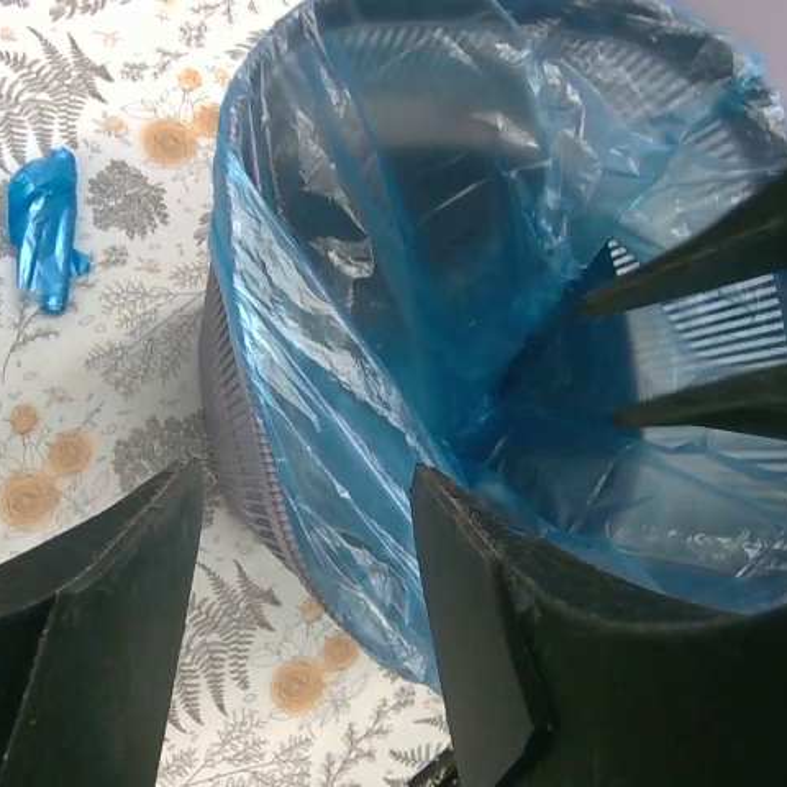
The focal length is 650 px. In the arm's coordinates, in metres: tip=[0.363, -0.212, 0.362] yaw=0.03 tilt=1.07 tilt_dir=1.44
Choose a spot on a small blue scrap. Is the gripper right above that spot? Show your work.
Small blue scrap: at (41, 189)
Going straight down, the gripper lands at: (272, 482)
Offset right in the image ≈ -0.103 m
Offset up in the image ≈ 0.208 m
Image right, in the arm's axes = (cos(yaw), sin(yaw)) = (cos(0.03), sin(0.03)) = (1.000, 0.030)
Image up, in the arm's axes = (-sin(yaw), cos(yaw)) = (-0.030, 1.000)
Move = offset right × image right + offset up × image up = -0.103 × (1.000, 0.030) + 0.208 × (-0.030, 1.000) = (-0.109, 0.205) m
Target = tip + move = (0.363, -0.212) + (-0.109, 0.205) = (0.254, -0.007) m
Length of the move = √((-0.109)² + 0.205²) = 0.232 m
Lined up (within 0.02 m)? 0.232 ≥ 0.02, so no
